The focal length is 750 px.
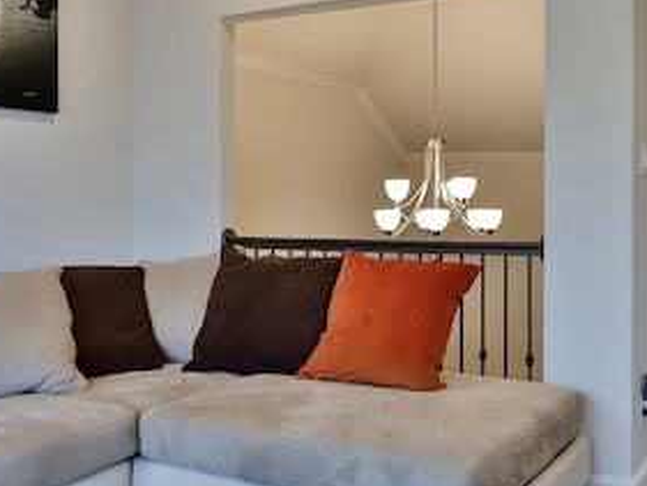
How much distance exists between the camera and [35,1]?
3.67m

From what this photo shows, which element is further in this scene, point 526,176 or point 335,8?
point 526,176

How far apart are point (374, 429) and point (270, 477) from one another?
34cm

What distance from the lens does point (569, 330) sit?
2.74 m

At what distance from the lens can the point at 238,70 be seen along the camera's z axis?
196 inches

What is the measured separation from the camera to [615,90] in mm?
2596

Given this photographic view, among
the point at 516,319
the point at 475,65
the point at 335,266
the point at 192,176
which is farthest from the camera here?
the point at 516,319

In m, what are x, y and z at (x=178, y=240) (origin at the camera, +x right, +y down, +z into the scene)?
(-0.68, -0.02, 3.94)

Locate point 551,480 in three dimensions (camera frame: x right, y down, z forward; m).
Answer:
(0.71, 0.74, 2.30)

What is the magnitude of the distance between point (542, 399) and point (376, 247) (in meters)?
1.25

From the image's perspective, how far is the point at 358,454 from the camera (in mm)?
2133

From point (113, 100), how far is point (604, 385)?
2.74 metres

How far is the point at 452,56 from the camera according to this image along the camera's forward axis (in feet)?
17.6

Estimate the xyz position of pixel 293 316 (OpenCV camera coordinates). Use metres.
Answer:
(-0.10, 0.29, 3.07)

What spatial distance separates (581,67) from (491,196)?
3.80 meters

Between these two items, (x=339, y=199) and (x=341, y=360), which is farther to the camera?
(x=339, y=199)

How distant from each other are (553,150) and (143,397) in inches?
67.3

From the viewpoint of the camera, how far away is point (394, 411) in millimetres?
2346

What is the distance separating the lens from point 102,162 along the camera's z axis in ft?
13.0

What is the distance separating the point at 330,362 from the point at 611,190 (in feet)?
3.94

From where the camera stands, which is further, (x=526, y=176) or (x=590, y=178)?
(x=526, y=176)

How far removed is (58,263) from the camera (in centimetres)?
384

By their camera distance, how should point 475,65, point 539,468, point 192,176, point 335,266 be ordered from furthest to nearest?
point 475,65, point 192,176, point 335,266, point 539,468
